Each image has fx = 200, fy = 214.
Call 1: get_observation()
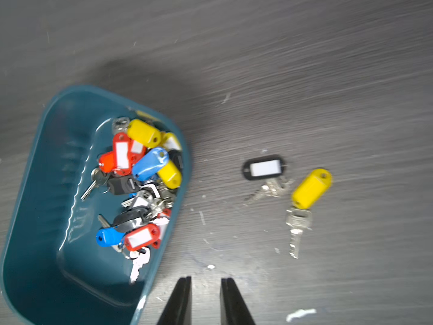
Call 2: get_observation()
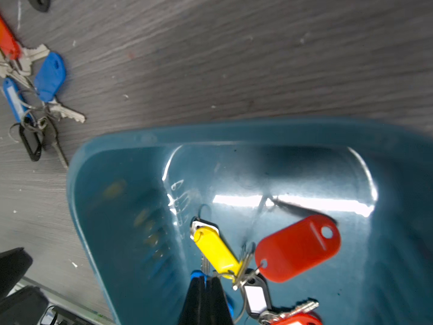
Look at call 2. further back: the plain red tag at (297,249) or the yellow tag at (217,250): the yellow tag
